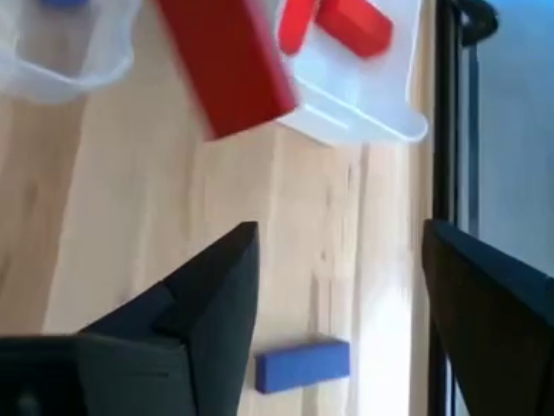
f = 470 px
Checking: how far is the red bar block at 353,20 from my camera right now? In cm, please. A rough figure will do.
37 centimeters
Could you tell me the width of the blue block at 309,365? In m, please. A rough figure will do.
0.03 meters
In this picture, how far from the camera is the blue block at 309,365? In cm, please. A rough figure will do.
33 centimeters
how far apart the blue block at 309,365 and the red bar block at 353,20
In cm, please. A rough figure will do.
26 centimeters
